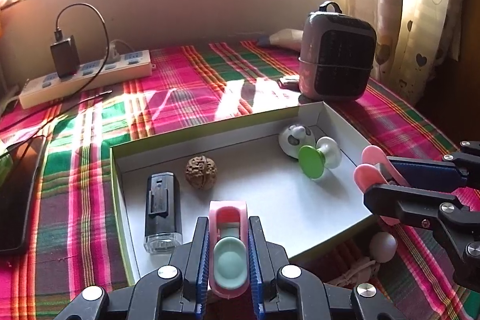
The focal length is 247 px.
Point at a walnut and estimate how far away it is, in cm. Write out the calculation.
Pixel: (202, 172)
Edge pixels: (199, 189), (202, 155)
Size in the image = √((202 − 199)² + (189 − 155)²) = 34 px
Real size ≈ 3.0 cm
Depth = focal length × real size / size in the image = 247 × 3.0 / 34 = 21.8 cm
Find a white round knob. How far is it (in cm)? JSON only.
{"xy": [384, 245], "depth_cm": 15.8}
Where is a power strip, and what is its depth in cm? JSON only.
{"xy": [86, 74], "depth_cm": 34.3}
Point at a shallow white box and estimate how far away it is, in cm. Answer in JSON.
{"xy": [344, 126], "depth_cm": 24.9}
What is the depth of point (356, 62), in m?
0.293
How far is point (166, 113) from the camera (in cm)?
30.1
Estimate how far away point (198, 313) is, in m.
0.066
